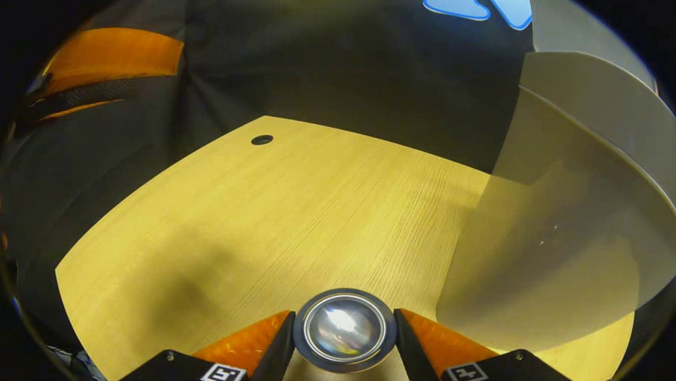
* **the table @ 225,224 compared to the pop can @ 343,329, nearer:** the pop can
